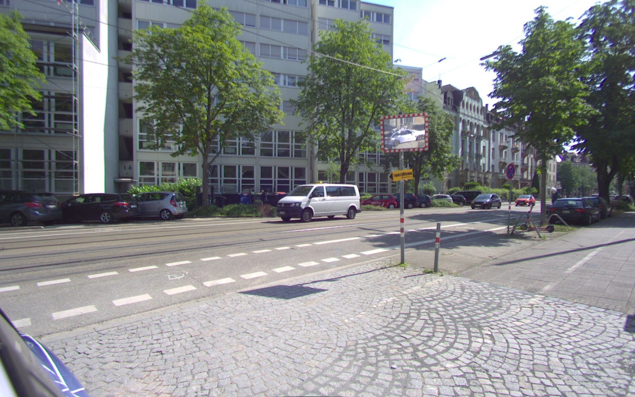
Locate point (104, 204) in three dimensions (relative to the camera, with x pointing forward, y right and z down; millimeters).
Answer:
(16219, -10258, 322)

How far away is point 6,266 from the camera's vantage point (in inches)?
269

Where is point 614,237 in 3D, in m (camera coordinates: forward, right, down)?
(11.30, 10.34, 1.34)

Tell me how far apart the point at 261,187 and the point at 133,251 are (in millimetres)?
25720

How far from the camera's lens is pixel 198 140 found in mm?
20358

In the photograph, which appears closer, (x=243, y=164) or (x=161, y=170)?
(x=161, y=170)

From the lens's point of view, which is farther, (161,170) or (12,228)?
(161,170)

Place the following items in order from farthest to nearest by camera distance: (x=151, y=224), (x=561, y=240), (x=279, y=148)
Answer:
(x=279, y=148) > (x=151, y=224) > (x=561, y=240)

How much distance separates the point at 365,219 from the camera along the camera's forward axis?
20136 millimetres

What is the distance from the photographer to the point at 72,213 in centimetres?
1605

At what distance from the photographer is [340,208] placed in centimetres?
1809

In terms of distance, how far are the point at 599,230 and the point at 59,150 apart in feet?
99.2

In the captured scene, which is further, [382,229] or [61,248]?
[382,229]

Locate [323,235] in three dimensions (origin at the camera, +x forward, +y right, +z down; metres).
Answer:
(12.34, 0.41, 1.37)

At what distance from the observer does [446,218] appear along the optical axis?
22261mm

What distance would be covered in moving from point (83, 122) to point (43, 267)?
19358 millimetres

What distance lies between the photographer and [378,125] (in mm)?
6426

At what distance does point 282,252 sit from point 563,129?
1411 centimetres

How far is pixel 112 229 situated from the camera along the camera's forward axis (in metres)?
14.9

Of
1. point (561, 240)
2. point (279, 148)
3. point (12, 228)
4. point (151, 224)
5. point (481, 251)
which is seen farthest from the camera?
point (279, 148)

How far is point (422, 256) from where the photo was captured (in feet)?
26.9

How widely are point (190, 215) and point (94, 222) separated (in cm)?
566

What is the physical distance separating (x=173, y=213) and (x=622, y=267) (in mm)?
17983
